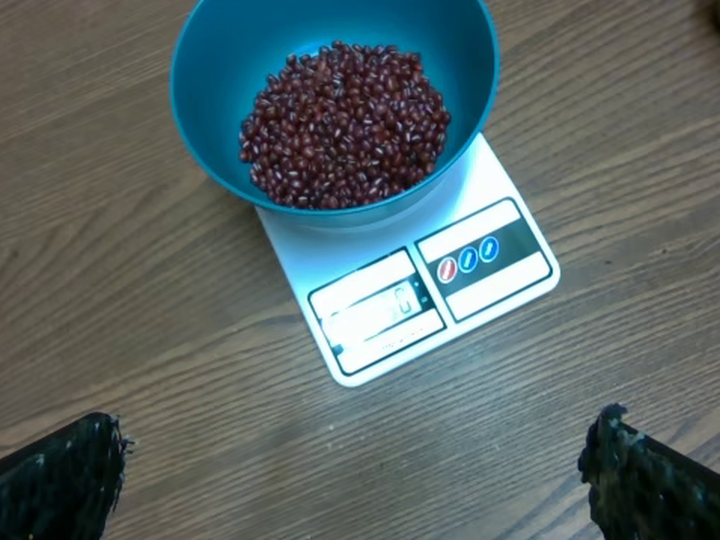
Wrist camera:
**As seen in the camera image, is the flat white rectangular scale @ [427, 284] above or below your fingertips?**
The flat white rectangular scale @ [427, 284] appears above the fingertips in the camera image.

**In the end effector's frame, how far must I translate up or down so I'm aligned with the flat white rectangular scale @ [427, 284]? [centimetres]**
The gripper's vertical error to the flat white rectangular scale @ [427, 284], expressed in its own frame, is 6.6 centimetres down.

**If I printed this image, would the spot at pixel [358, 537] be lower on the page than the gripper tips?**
Yes.

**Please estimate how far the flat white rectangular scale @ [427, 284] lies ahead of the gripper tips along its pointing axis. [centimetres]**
Around 19.2 centimetres forward.

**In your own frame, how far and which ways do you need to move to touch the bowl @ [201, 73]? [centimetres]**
I'd say 8.7 centimetres to the left, 5.2 centimetres up and 21.8 centimetres forward.

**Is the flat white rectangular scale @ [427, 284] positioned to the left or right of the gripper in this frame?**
The flat white rectangular scale @ [427, 284]? right.

